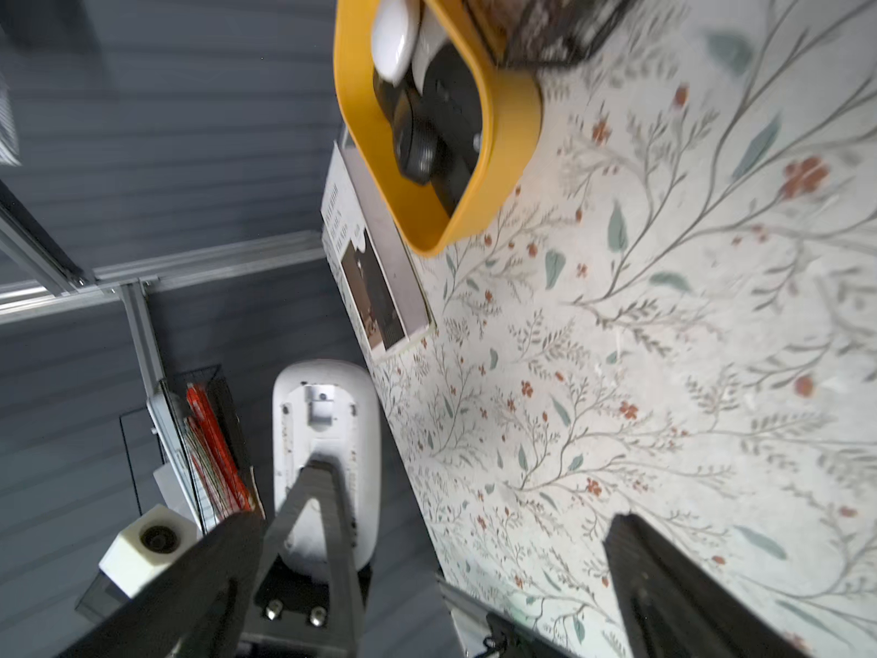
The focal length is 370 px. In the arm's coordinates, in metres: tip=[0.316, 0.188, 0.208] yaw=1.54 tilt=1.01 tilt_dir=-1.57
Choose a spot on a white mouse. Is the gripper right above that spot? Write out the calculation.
White mouse: at (396, 26)
Spot straight below the gripper: (770, 325)
Error right in the image ≈ -0.277 m
Error up in the image ≈ 0.147 m
Image right, in the arm's axes = (cos(yaw), sin(yaw)) = (cos(1.54), sin(1.54)) = (0.031, 1.000)
Image up, in the arm's axes = (-sin(yaw), cos(yaw)) = (-1.000, 0.031)
Move = error right × image right + error up × image up = -0.277 × (0.031, 1.000) + 0.147 × (-1.000, 0.031) = (-0.156, -0.272) m
Target = tip + move = (0.316, 0.188) + (-0.156, -0.272) = (0.160, -0.084) m
Distance to move = √((-0.156)² + (-0.272)²) = 0.314 m
Lined up (within 0.02 m)? 0.314 ≥ 0.02, so no
